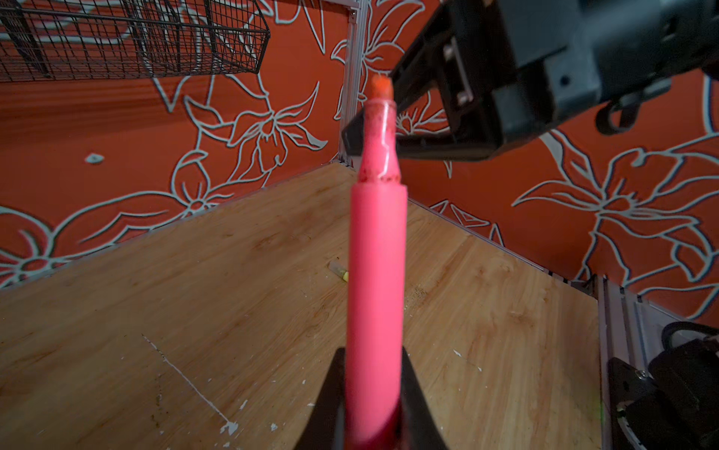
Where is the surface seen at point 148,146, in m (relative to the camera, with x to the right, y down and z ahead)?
(-0.380, -0.113, 0.440)

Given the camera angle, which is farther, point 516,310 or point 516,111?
point 516,310

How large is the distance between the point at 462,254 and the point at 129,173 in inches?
25.32

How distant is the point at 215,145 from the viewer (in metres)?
0.528

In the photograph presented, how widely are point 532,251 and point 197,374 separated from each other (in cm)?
69.6

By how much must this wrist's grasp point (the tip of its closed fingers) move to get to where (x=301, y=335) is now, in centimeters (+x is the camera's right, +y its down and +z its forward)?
(-9.1, 10.7, 26.6)

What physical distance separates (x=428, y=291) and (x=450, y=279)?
61mm

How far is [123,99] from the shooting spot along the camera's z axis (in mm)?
390

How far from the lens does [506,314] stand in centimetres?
43.9

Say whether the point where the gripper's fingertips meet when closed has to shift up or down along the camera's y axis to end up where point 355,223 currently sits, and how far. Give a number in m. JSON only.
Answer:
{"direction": "up", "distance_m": 0.049}

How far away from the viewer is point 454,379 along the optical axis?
0.342 metres

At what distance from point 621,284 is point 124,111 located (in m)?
0.978

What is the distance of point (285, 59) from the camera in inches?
22.30

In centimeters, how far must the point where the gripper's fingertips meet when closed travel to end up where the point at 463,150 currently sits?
9.5

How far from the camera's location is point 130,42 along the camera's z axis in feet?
1.186

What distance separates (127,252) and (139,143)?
0.569 feet

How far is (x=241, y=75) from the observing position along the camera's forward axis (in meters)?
0.510

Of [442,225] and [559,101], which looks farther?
[442,225]

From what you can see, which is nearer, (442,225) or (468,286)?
(468,286)

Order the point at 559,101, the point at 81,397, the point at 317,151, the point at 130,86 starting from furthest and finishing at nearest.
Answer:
the point at 317,151, the point at 130,86, the point at 81,397, the point at 559,101

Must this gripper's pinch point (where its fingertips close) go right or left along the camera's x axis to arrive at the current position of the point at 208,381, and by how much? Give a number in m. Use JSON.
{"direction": "left", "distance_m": 0.188}

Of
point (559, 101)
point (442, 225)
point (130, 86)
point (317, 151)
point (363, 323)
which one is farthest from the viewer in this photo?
point (317, 151)

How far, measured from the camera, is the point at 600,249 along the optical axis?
0.537 meters

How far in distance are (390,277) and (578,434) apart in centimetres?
43.0

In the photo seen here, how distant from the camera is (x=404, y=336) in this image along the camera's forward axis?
1.249 ft

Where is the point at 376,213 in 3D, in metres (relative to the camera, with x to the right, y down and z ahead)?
(0.003, -0.001, 0.062)

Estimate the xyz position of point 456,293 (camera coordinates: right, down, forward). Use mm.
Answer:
(164, 131, 457)
